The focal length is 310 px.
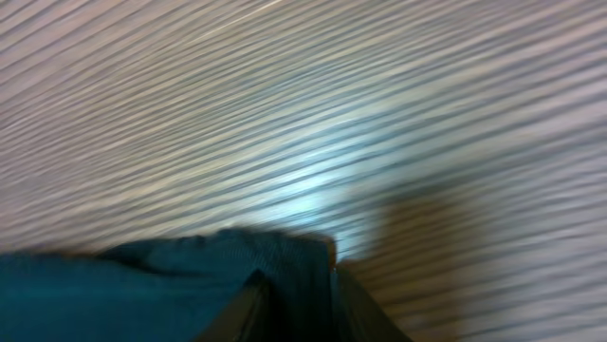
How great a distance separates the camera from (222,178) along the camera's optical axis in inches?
4.64

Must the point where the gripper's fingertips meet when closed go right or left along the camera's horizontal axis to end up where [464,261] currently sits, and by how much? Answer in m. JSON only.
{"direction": "right", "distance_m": 0.051}

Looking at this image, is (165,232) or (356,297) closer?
(356,297)

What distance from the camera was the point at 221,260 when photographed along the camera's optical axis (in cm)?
10.9

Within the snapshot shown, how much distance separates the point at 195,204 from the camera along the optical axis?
0.12 meters

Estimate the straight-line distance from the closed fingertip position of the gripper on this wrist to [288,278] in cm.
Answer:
0.7

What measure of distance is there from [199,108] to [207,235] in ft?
0.17

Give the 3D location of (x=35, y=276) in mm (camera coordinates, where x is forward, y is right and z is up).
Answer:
(126, -109, -44)

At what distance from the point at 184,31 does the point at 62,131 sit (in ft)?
0.24

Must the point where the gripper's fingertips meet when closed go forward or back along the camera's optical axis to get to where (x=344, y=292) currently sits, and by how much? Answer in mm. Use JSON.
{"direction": "back", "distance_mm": 21}

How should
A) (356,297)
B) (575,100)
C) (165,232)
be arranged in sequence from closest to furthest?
(356,297)
(575,100)
(165,232)

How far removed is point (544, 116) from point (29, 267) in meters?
0.20

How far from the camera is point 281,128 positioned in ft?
0.38

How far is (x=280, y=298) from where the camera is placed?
3.91 inches

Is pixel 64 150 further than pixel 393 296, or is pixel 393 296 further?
pixel 64 150

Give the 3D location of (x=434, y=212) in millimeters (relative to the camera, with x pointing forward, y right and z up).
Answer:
(100, 43, -14)

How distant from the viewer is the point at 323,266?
10.1 cm

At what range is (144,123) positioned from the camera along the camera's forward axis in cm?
12.9

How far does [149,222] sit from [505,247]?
0.414 ft

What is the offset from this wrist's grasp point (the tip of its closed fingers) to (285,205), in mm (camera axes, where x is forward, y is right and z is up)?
(16, -5, 22)

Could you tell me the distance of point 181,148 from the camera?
0.12m

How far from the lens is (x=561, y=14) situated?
10.0 centimetres

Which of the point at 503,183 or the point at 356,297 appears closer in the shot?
the point at 356,297

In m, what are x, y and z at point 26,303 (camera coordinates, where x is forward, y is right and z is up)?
(0.126, -0.113, -0.055)

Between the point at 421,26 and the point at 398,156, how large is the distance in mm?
48

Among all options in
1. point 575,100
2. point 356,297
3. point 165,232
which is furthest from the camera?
point 165,232
